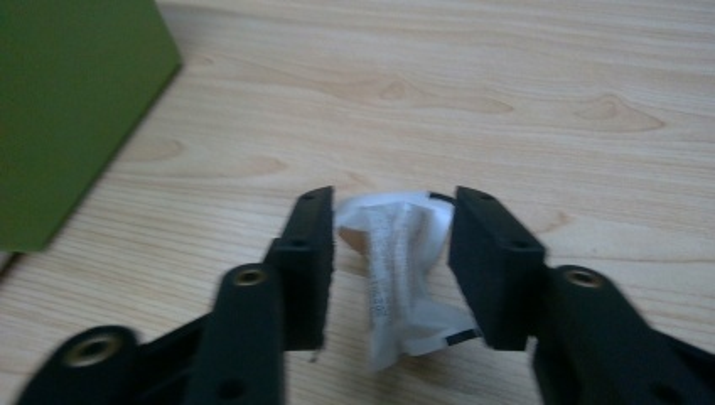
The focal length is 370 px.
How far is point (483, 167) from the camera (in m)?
0.157
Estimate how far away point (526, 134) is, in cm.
16.7
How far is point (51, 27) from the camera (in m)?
0.130
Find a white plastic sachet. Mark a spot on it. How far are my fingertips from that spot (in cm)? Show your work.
Where the fingertips would meet: pixel (385, 230), depth: about 11.2 cm
White plastic sachet: pixel (393, 225), depth: about 11.7 cm
Forward = object depth - fingertip depth = 11.7 - 11.2 = 0.5 cm
Right of the fingertips: about 0.3 cm
Down from the fingertips: about -0.1 cm
Distance = sqrt(forward^2 + right^2 + down^2) = sqrt(0.5^2 + 0.3^2 + (-0.1)^2) = 0.6 cm
